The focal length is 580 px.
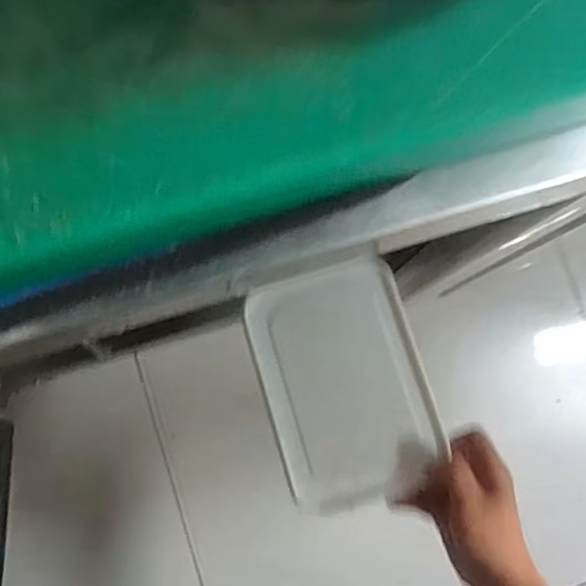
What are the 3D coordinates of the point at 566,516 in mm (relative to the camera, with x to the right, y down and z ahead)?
(517, 421, 1083)

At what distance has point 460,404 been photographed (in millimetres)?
1191

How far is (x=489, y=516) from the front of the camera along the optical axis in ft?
1.535

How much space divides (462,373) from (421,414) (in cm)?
71.3

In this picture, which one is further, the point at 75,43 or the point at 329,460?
the point at 329,460

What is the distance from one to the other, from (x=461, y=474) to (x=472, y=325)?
74.1cm

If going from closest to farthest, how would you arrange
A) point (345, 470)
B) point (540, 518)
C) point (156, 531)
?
point (345, 470) < point (156, 531) < point (540, 518)

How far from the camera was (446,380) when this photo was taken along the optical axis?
120.5 cm

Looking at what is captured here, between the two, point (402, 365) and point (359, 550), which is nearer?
point (402, 365)

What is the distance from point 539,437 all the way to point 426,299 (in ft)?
1.128

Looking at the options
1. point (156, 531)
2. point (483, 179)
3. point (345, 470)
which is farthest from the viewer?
point (156, 531)

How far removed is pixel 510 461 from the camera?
1140 mm

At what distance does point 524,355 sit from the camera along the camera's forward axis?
1130 mm

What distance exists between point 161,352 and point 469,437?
24.26 inches

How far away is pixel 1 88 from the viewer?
0.207 m

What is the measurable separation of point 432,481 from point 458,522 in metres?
0.040

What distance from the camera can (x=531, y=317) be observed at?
1118 millimetres

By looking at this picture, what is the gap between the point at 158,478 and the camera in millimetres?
994

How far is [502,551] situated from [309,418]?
189 mm

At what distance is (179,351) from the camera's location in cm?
100.7

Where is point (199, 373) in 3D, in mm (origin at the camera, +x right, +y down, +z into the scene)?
(-162, 140, 1015)

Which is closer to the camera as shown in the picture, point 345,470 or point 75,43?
point 75,43

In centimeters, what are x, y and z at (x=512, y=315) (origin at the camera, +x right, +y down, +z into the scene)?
(43.2, 4.5, 113.9)
